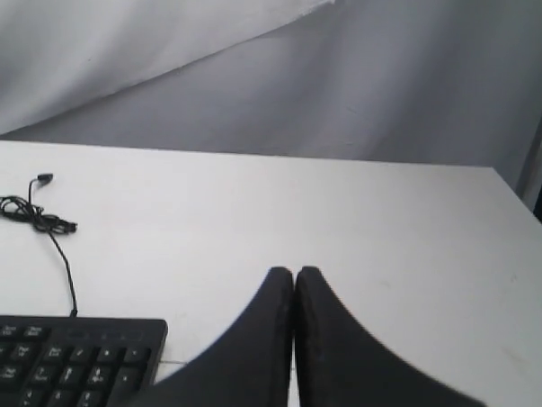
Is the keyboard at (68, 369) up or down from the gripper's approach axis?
Down
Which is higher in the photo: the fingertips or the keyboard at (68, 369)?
The fingertips
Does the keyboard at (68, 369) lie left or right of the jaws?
Left
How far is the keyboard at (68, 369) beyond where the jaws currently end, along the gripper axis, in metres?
0.154 m
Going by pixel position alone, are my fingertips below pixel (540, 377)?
No
